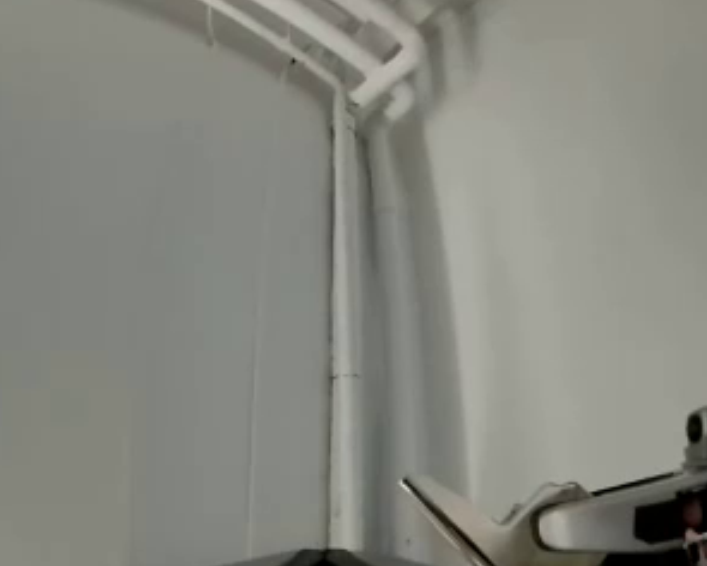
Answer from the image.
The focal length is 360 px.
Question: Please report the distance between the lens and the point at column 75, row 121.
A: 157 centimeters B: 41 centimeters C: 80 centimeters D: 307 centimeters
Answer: C

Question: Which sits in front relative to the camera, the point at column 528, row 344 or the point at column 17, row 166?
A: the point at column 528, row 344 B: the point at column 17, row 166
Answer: B

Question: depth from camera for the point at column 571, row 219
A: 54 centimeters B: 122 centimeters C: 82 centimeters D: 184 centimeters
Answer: B

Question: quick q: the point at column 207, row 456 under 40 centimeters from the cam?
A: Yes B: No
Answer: B

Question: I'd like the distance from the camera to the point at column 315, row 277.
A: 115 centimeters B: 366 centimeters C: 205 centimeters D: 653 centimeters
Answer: A

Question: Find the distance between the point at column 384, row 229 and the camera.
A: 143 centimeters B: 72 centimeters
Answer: A

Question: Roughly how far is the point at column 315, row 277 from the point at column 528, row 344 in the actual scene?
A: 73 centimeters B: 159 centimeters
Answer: A

